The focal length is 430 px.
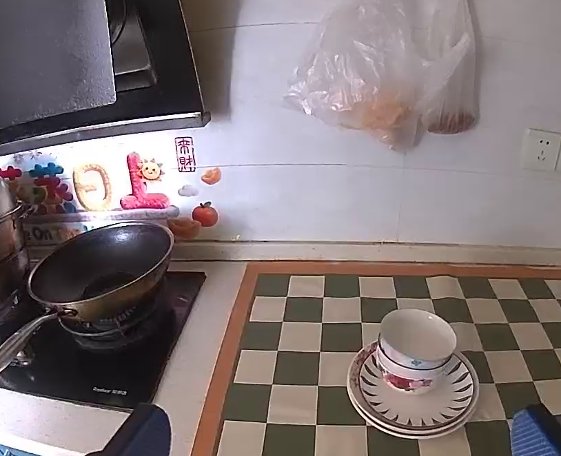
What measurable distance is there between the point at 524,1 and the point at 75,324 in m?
1.049

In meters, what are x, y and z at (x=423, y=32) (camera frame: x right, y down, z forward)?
(0.243, -0.362, 0.677)

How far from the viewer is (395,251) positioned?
938 millimetres

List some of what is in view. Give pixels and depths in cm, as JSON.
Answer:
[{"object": "dark wok", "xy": [102, 271], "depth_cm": 84.4}, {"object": "green-and-cream checked cloth", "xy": [543, 367], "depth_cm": 61.3}, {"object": "black hob", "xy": [74, 346], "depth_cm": 74.5}]

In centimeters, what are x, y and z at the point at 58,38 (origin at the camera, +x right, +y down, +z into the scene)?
(-36.6, -31.4, 57.1)

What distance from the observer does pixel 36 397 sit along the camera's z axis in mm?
632

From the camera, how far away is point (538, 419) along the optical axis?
91mm

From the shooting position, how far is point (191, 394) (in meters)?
0.642

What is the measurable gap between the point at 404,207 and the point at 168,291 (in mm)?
542

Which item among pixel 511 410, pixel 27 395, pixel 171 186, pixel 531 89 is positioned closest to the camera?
pixel 511 410

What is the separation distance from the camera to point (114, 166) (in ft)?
3.039

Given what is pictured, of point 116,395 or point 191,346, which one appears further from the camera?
point 191,346

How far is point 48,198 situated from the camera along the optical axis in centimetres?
98.6

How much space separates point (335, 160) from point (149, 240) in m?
0.414

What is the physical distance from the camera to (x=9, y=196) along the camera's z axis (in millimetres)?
811

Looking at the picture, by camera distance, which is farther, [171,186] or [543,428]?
[171,186]

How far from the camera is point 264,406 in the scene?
612 millimetres

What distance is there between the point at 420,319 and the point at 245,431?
312 millimetres
